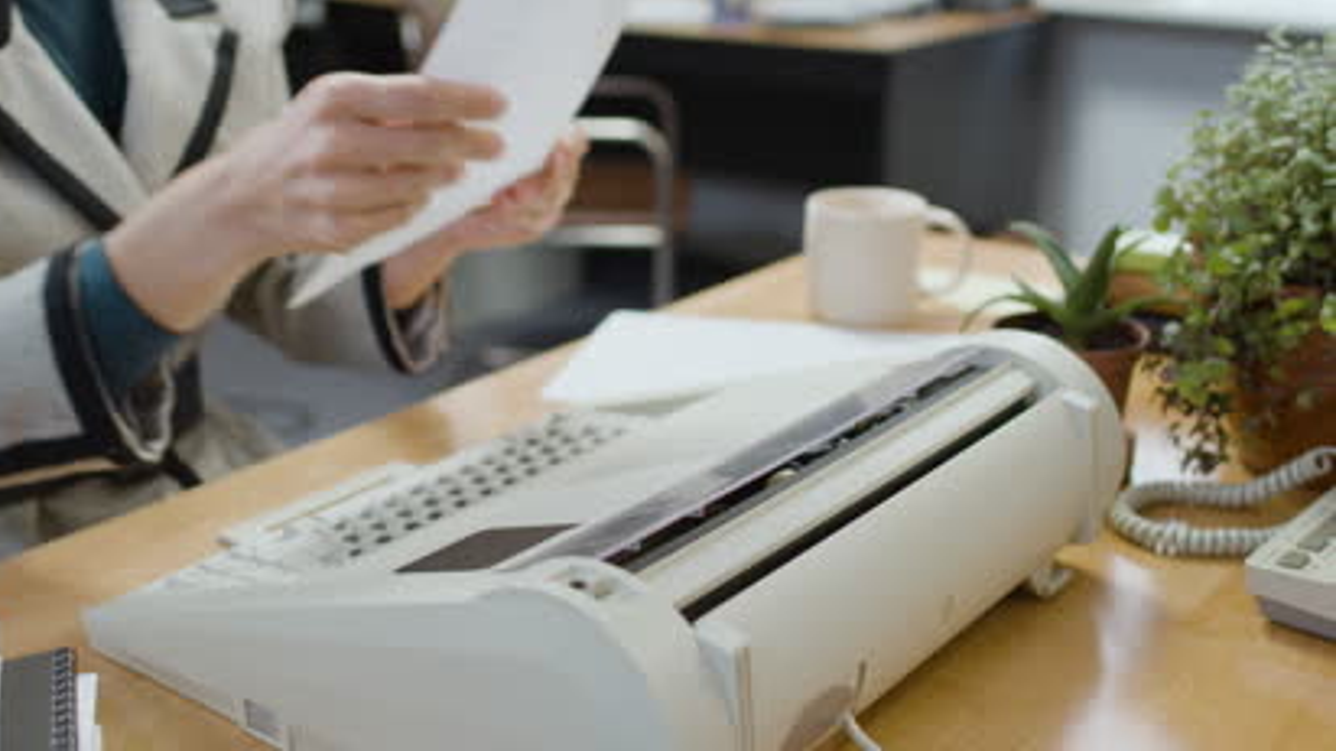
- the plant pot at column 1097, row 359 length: 0.09m
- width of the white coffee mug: 0.12m
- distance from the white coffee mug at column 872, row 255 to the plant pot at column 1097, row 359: 0.32m
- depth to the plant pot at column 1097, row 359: 1.39m
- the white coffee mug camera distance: 1.69m
